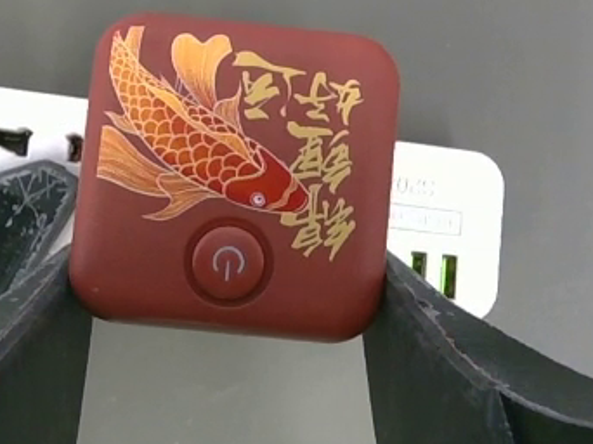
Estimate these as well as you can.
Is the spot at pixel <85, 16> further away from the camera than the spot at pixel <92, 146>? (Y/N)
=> Y
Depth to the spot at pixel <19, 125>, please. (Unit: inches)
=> 7.3
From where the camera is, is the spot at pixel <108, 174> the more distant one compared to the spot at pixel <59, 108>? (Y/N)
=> N
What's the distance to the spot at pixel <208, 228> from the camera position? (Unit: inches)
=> 4.7
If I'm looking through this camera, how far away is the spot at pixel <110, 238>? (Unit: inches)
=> 4.7
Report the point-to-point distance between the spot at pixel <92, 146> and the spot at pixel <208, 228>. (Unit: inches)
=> 1.0
